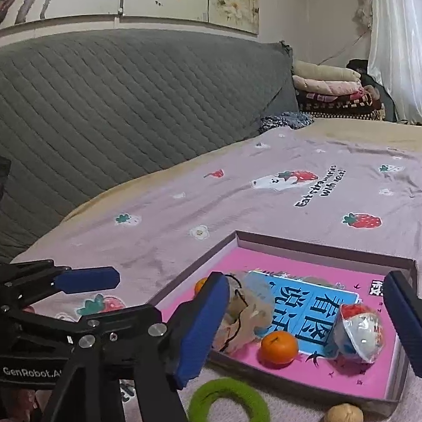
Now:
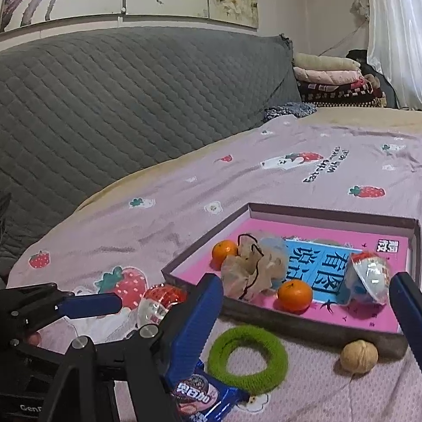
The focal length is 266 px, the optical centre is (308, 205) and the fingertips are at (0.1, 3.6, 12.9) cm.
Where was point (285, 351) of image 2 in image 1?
[268, 407]
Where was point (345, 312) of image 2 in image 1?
[332, 366]
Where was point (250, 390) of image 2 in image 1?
out of view
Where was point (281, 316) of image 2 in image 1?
[263, 372]
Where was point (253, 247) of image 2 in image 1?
[237, 292]
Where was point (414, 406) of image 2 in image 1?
out of view
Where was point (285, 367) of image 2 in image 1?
out of view
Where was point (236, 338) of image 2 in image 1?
[217, 391]
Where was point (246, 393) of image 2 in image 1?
out of view
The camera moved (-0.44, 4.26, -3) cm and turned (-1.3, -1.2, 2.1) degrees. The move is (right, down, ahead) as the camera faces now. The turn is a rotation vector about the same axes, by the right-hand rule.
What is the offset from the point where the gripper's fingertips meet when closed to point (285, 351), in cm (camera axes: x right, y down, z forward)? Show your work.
Same point in image 1: (268, 407)
Lens distortion: too large to triangulate
Estimated depth: about 21.5 cm
Right of the camera: about -2.0 cm
Down from the camera: about 13.3 cm
From the fingertips = (right, down, depth) - fingertips = (-2.0, 13.3, 21.5) - (0.1, 3.6, 12.9) = (-2.1, 9.7, 8.6) cm
Is that point where the fingertips would close? no
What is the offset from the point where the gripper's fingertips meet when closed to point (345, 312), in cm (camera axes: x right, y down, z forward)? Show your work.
Same point in image 1: (332, 366)
Lens distortion: too large to triangulate
Estimated depth: about 26.3 cm
Right of the camera: about 4.0 cm
Down from the camera: about 11.2 cm
From the fingertips = (right, down, depth) - fingertips = (4.0, 11.2, 26.3) - (0.1, 3.6, 12.9) = (3.9, 7.6, 13.4) cm
Is that point where the fingertips would close? no
